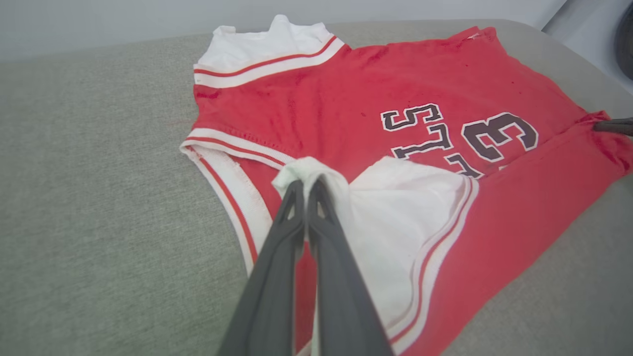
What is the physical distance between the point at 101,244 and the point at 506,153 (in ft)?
1.054

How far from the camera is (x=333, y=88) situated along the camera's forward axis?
23.5cm

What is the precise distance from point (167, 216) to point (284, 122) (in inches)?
4.24

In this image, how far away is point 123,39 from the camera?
0.412 meters

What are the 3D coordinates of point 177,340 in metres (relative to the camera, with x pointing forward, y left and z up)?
(0.119, 0.071, -0.088)

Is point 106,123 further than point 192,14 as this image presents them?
No

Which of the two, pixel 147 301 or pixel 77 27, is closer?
pixel 147 301

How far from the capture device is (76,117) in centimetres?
18.9

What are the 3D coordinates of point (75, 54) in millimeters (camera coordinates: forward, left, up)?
(245, 257, 122)

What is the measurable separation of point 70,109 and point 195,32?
32.7cm

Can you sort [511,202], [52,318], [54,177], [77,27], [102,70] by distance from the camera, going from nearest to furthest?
[52,318] < [54,177] < [511,202] < [102,70] < [77,27]

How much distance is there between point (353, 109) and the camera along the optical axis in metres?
0.224

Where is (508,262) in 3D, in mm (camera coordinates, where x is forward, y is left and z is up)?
(166, -134, -66)

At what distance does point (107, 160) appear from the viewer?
169mm

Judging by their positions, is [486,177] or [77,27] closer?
[486,177]

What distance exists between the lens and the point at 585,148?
0.783 ft

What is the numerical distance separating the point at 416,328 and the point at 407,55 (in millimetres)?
287

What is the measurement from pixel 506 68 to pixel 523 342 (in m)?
0.315

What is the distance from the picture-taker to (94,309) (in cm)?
12.0

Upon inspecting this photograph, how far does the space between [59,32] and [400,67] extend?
1.738 feet

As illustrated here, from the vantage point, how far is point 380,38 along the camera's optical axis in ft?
1.061

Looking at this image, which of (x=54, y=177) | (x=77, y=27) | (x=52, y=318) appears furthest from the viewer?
(x=77, y=27)

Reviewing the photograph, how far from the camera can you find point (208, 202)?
161 millimetres
